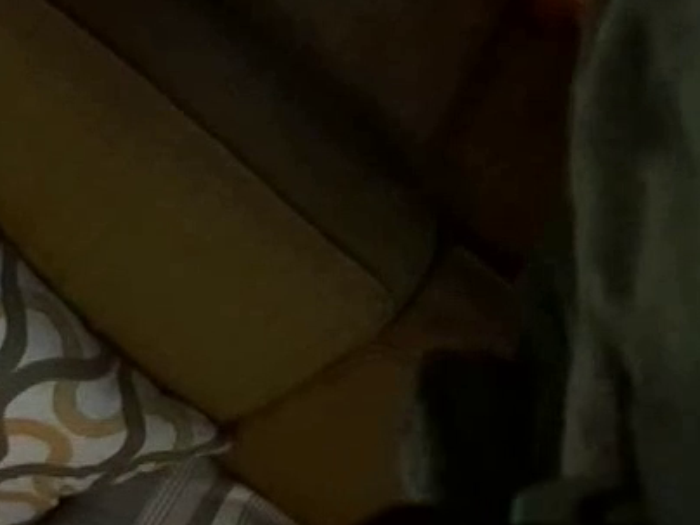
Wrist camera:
depth check: the spot at pixel column 175, row 324 vs the spot at pixel column 33, row 56, which is farther

spot at pixel column 175, row 324

The spot at pixel column 58, row 491: more than 2 m from the lens or not?

No.

Could you estimate how far the spot at pixel column 421, row 184 is from the camera? Use metres. Round it. Leave out the unit.

1.2

